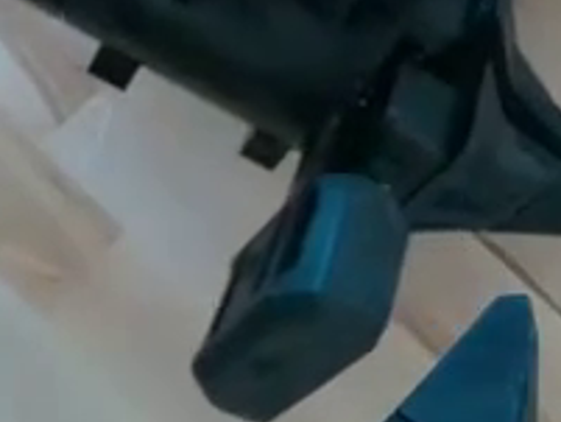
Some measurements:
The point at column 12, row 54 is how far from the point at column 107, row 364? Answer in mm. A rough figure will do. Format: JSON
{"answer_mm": 128}
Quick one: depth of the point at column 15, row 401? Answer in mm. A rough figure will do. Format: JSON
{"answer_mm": 354}
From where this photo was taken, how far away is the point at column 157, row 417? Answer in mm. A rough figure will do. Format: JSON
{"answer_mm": 346}
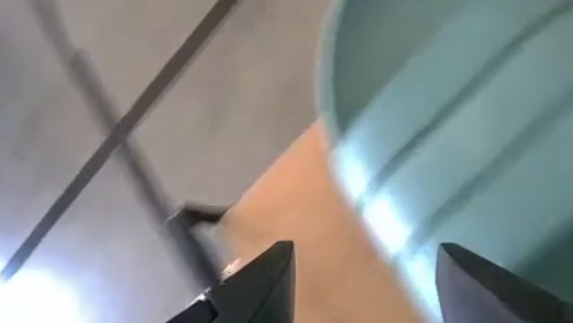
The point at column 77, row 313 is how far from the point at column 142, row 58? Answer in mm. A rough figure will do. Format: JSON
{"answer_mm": 1024}
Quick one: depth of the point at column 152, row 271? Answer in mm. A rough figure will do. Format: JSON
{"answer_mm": 1664}
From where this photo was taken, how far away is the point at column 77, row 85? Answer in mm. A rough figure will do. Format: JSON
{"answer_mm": 2057}
